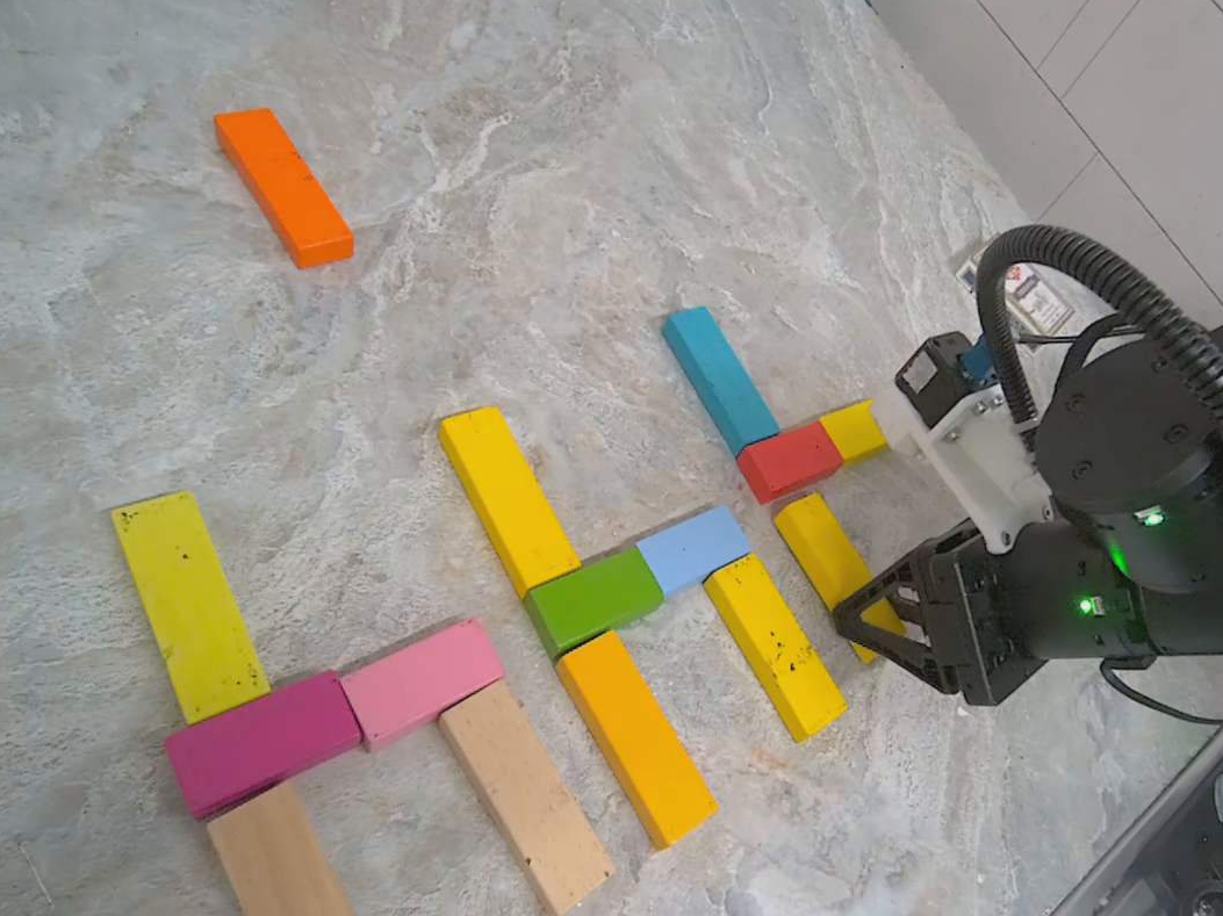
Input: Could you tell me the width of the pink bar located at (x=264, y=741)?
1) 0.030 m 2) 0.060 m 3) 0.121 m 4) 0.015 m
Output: 1
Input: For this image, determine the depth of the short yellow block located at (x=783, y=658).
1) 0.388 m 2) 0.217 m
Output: 1
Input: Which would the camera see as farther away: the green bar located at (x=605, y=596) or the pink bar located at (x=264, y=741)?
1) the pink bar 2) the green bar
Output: 2
